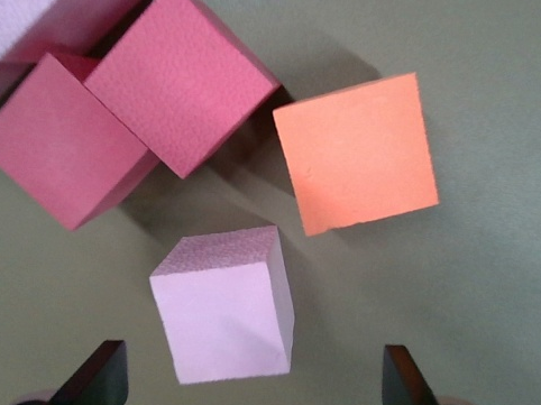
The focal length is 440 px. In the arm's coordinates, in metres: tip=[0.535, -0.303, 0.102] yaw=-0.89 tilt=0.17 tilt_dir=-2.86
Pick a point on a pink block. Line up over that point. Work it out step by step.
Pink block: pixel (220, 287)
Spot straight below the gripper: (267, 306)
Error right in the image ~ -0.022 m
Error up in the image ~ 0.010 m
Image right, in the arm's axes = (cos(yaw), sin(yaw)) = (cos(-0.89), sin(-0.89)) = (0.629, -0.777)
Image up, in the arm's axes = (-sin(yaw), cos(yaw)) = (0.777, 0.629)
Move = error right * image right + error up * image up = -0.022 * (0.629, -0.777) + 0.010 * (0.777, 0.629) = (-0.006, 0.023) m
Goal = tip + move = (0.535, -0.303) + (-0.006, 0.023) = (0.529, -0.280) m
Length of the move = sqrt((-0.006)**2 + 0.023**2) = 0.024 m
Lined up before moving (within 0.02 m)? 0.024 >= 0.02, so no
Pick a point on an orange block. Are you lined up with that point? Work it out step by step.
Orange block: pixel (355, 147)
Spot straight below the gripper: (267, 306)
Error right in the image ~ 0.040 m
Error up in the image ~ 0.077 m
Image right, in the arm's axes = (cos(yaw), sin(yaw)) = (cos(-0.89), sin(-0.89)) = (0.629, -0.777)
Image up, in the arm's axes = (-sin(yaw), cos(yaw)) = (0.777, 0.629)
Move = error right * image right + error up * image up = 0.040 * (0.629, -0.777) + 0.077 * (0.777, 0.629) = (0.085, 0.017) m
Goal = tip + move = (0.535, -0.303) + (0.085, 0.017) = (0.620, -0.286) m
Length of the move = sqrt(0.085**2 + 0.017**2) = 0.087 m
Lined up (within 0.02 m)? 0.087 >= 0.02, so no
